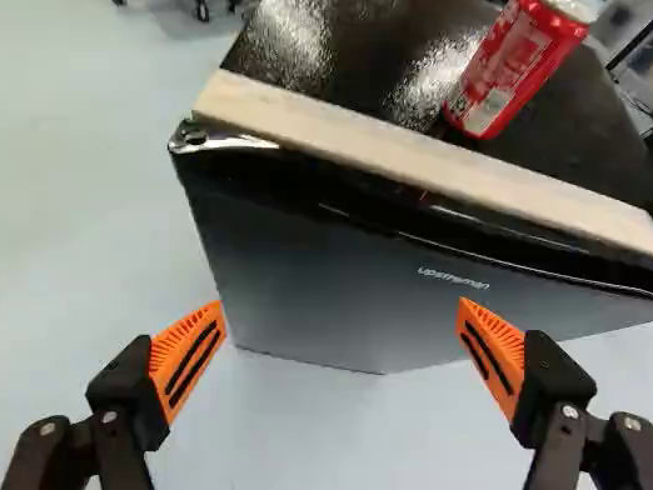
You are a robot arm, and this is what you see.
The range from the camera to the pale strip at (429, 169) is 230 mm.
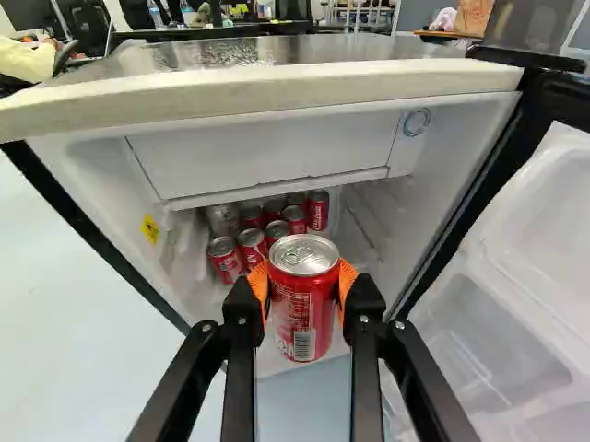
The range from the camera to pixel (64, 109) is 138 mm.
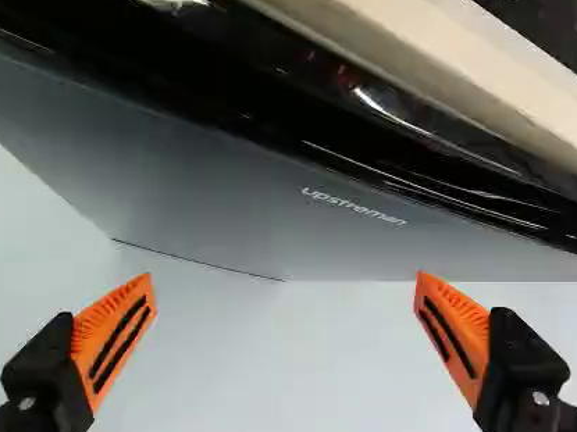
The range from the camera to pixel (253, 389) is 861 mm.
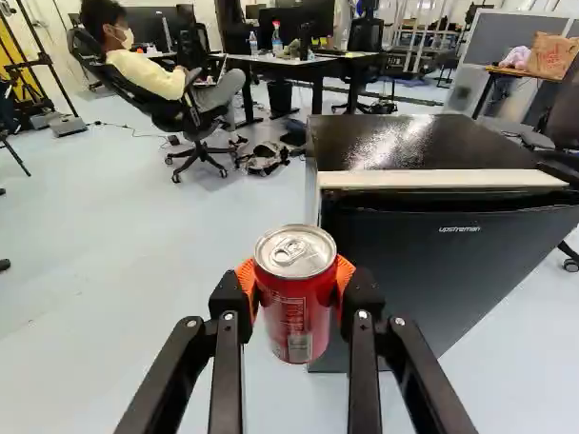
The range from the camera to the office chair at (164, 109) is 1556 mm.
